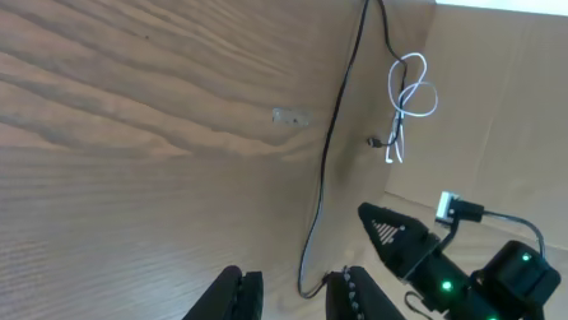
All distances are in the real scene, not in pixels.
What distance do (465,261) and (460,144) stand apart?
229mm

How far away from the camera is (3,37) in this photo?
7.03 inches

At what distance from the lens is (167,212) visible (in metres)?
0.304

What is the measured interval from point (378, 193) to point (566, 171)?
0.338 metres

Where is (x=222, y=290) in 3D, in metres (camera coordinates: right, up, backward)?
(-0.012, -0.025, -0.081)

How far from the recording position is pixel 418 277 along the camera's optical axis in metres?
0.486

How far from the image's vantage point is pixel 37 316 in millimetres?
236

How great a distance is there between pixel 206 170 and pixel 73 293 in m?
0.125

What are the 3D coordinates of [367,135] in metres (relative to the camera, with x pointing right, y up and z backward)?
(0.137, 0.040, -0.677)

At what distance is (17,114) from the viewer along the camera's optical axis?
0.193m

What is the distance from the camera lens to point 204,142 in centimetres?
31.8

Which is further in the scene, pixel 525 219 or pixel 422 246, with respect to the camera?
pixel 525 219

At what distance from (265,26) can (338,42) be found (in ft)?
0.512

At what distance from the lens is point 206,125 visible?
314 millimetres

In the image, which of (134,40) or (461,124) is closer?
(134,40)

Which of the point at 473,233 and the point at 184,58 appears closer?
the point at 184,58

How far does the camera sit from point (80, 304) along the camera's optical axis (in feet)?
0.855
